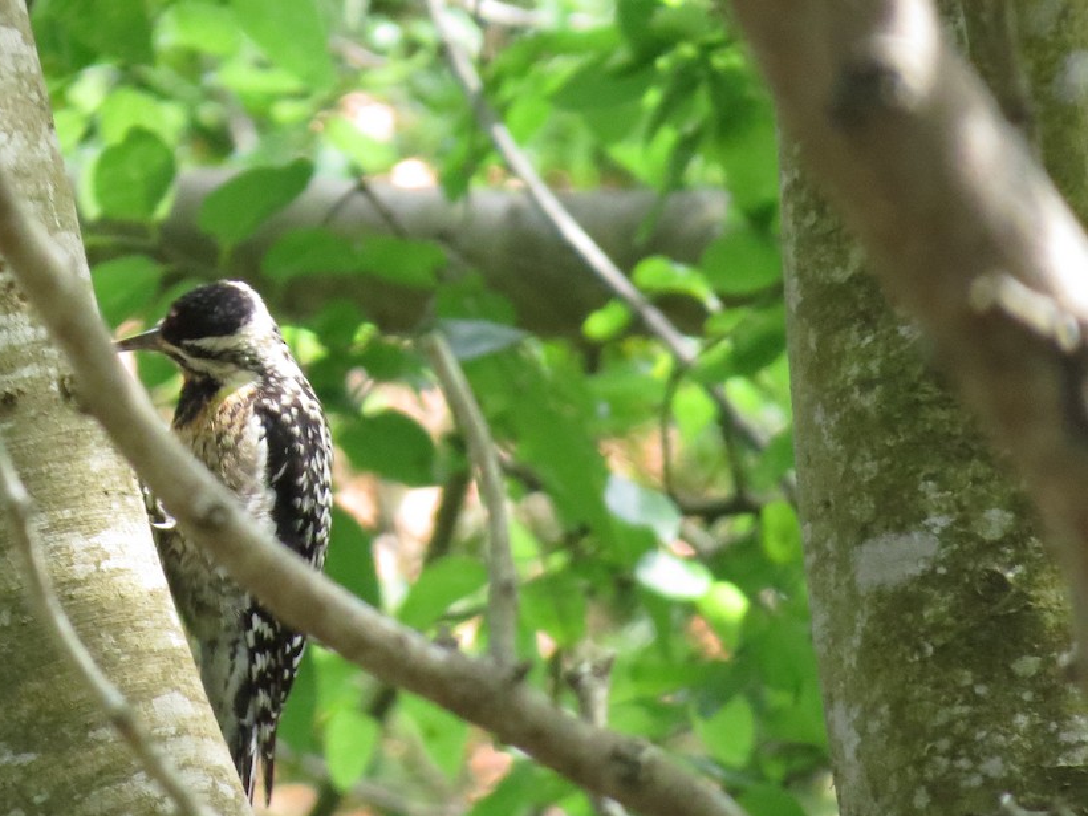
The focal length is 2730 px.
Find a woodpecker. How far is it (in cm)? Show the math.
Pixel: (268, 483)
Endpoints: (235, 281), (250, 798)
Apparent size = sqrt((250 - 235)^2 + (798 - 281)^2) = 517 px
Real size: about 19.0 cm
Depth = focal length * real size / apparent size = 2730 * 19.0 / 517 = 100.3 cm
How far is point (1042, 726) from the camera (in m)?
0.60
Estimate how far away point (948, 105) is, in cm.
44.6
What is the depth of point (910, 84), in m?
0.45
